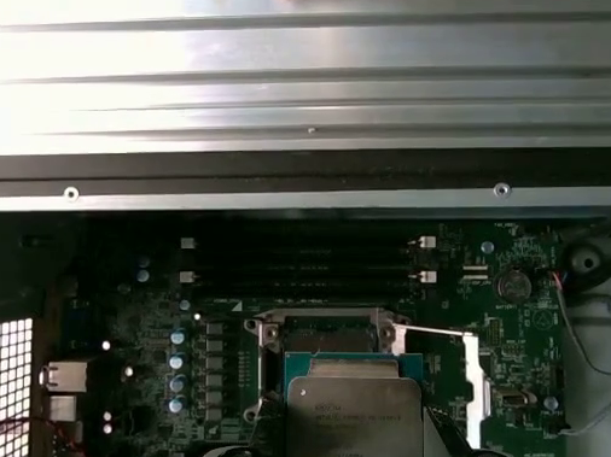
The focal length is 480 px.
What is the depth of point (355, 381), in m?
0.149
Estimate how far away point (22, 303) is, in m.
0.252
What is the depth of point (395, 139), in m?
0.326
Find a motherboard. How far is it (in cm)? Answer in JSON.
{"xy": [197, 306], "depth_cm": 29.8}
